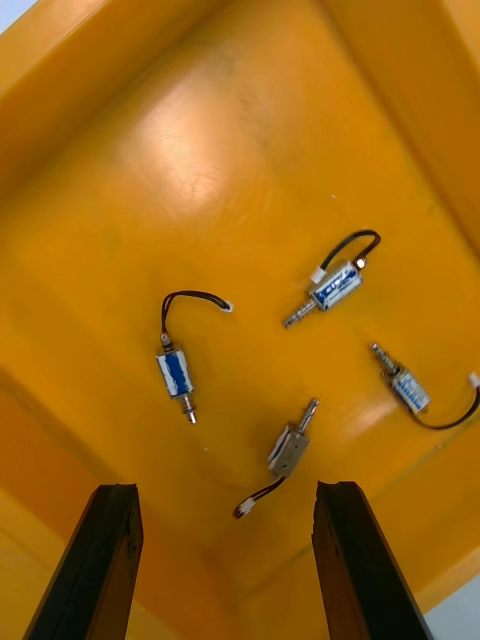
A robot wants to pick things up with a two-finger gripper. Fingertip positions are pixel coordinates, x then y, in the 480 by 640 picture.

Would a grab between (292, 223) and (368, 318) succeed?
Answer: Yes

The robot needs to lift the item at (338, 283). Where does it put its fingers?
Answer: [[299, 243], [353, 307]]

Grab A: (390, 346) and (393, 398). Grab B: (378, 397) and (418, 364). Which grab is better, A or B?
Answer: B

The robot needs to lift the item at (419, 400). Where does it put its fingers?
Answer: [[370, 390], [413, 354]]

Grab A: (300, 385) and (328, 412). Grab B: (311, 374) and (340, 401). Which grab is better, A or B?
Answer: A

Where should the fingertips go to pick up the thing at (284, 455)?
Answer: [[270, 419], [318, 441]]

